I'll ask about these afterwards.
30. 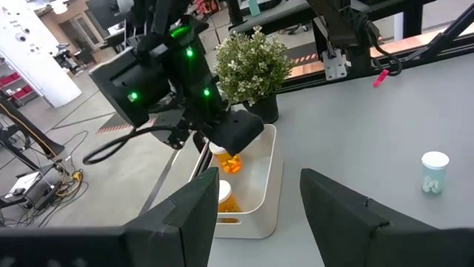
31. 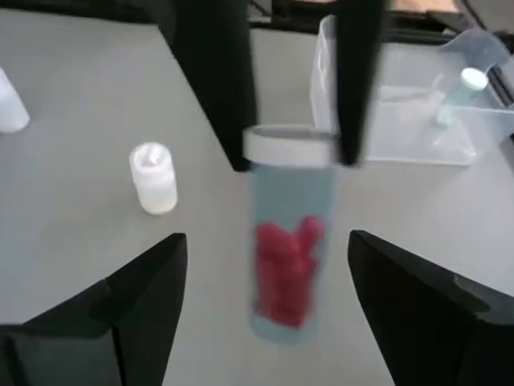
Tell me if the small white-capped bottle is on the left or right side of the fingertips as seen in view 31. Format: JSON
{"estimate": "left"}

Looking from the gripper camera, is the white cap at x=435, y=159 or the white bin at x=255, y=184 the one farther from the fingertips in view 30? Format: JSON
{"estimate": "white bin"}

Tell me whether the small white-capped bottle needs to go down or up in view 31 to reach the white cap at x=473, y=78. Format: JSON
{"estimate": "up"}

